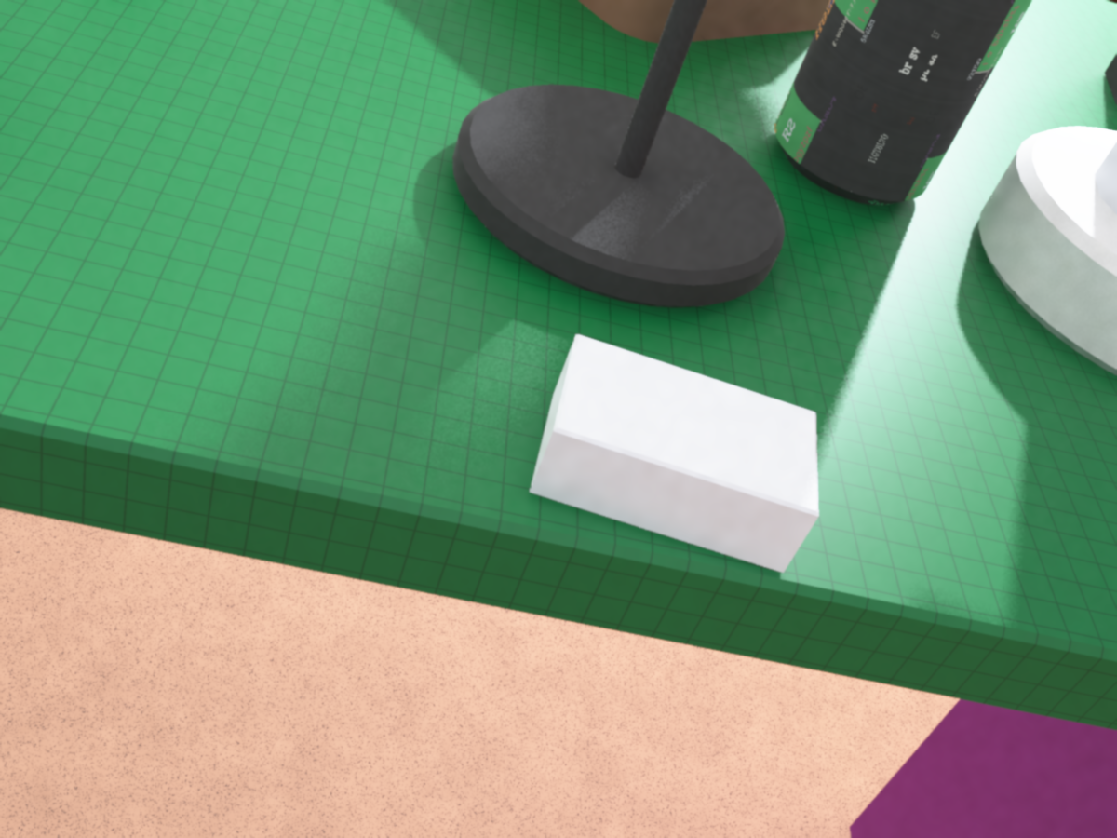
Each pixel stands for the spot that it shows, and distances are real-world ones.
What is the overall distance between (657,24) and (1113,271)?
8.14 inches

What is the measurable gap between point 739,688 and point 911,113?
46.37 inches

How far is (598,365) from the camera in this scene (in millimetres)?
293

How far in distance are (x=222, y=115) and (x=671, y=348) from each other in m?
0.154

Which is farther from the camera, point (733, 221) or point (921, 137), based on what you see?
point (921, 137)

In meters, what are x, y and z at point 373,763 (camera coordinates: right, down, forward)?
(-0.197, 0.366, 1.286)

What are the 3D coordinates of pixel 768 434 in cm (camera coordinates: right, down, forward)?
(5.1, 0.4, 29.2)

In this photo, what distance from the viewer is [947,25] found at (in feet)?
1.291

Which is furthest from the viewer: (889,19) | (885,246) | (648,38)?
(648,38)

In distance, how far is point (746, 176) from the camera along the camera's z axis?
1.326 feet

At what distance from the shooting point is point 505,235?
0.353 m

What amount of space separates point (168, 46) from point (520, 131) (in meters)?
0.117

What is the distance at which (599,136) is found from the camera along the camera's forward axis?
39.6 cm

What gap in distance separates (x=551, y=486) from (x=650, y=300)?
90 mm

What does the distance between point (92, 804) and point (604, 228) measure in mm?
1030

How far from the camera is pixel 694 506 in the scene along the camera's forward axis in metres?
0.280

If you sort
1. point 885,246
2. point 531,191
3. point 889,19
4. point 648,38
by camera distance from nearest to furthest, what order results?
1. point 531,191
2. point 889,19
3. point 885,246
4. point 648,38

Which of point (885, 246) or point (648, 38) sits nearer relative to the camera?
point (885, 246)

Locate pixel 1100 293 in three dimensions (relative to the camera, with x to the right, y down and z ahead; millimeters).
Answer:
(177, -41, 394)

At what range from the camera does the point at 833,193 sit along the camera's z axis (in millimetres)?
444

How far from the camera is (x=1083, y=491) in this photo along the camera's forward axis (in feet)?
1.151

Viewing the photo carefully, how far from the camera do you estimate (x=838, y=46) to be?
1.366ft

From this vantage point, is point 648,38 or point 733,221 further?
point 648,38
